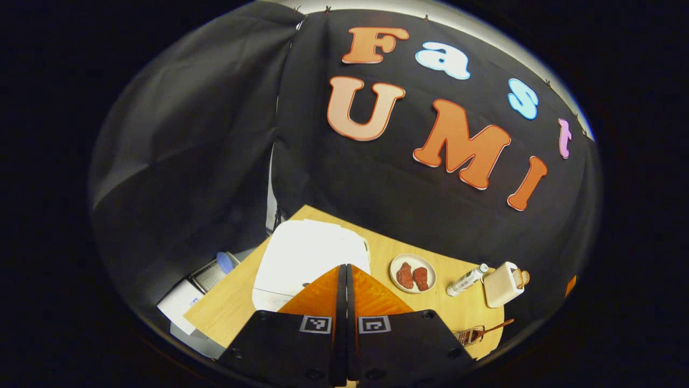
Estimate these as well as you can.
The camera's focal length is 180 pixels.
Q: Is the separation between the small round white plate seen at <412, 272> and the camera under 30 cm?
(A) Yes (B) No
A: B
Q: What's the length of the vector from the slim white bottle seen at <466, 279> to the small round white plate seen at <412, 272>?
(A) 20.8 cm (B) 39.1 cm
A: A
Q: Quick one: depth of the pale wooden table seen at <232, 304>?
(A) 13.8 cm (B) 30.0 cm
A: B
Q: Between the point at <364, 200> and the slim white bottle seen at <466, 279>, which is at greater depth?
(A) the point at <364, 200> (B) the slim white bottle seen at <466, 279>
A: A
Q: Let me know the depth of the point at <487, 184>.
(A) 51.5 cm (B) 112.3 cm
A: A
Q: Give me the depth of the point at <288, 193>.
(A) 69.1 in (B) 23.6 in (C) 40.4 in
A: C
